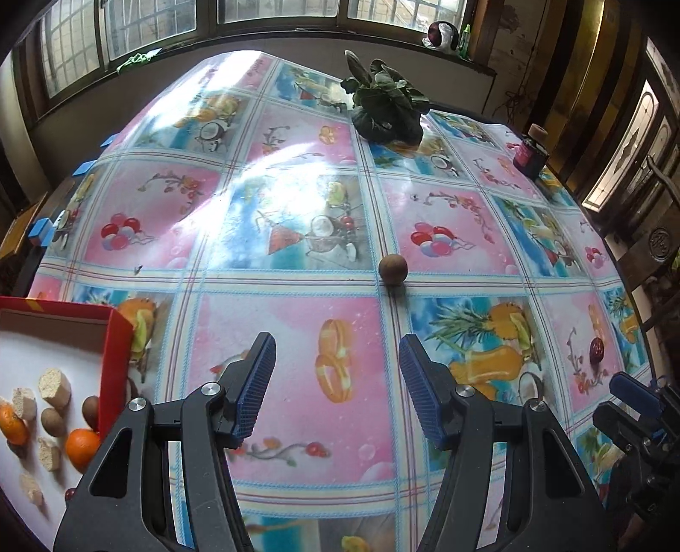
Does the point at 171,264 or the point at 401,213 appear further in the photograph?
the point at 401,213

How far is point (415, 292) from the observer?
0.629 ft

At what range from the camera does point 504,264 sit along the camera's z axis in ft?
0.722

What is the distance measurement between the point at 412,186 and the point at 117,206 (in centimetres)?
31.4

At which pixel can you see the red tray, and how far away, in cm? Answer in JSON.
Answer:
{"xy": [115, 340], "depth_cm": 12.1}

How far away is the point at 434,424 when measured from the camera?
0.229ft

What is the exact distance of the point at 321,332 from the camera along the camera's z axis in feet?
0.549

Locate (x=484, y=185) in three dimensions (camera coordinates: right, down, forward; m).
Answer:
(0.192, -0.121, 0.298)

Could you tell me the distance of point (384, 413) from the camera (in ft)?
0.463

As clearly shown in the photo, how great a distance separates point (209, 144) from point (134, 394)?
263mm

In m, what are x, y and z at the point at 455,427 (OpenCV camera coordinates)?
(0.035, 0.046, 0.064)

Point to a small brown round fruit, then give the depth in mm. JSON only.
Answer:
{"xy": [393, 268], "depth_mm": 180}

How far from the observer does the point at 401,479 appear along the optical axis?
11.7cm

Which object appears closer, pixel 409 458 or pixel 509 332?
pixel 409 458

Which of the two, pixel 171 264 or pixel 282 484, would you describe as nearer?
pixel 282 484

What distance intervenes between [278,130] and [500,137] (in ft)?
1.534

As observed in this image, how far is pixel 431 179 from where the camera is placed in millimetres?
283

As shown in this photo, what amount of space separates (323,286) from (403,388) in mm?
89

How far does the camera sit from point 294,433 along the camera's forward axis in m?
0.130
